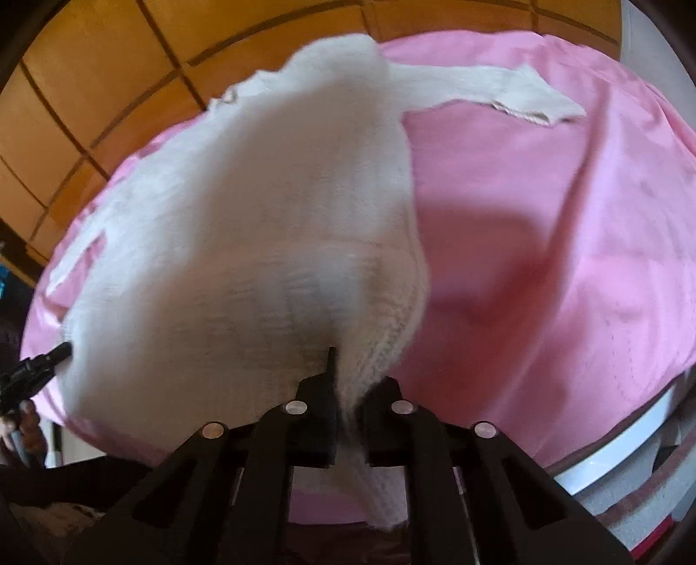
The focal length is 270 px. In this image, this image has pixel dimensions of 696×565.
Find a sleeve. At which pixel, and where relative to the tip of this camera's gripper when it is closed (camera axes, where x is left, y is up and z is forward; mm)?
(513,95), offset (-197, 266, 77)

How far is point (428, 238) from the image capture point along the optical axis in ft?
0.51

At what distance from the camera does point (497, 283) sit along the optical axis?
134 mm

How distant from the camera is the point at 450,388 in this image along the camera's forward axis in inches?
4.76

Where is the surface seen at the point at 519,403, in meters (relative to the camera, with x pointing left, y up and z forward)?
(-0.088, -0.058, 0.107)

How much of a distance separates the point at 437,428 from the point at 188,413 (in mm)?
138

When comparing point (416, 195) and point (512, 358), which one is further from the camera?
point (416, 195)

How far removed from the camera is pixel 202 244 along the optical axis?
187 millimetres

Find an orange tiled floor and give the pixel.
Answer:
[87,87]

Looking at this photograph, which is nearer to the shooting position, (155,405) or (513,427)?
(513,427)

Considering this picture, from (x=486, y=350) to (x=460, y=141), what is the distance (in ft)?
0.55

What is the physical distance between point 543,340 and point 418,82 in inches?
12.29

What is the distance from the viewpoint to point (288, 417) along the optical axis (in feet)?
0.24

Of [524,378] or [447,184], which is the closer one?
[524,378]

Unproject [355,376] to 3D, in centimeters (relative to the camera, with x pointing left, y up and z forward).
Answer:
(-0.3, -3.1, 9.2)

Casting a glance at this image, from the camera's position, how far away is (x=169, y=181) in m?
0.24

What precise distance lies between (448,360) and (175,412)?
16.3 cm

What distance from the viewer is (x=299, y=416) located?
0.242 ft

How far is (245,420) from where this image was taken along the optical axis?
118mm
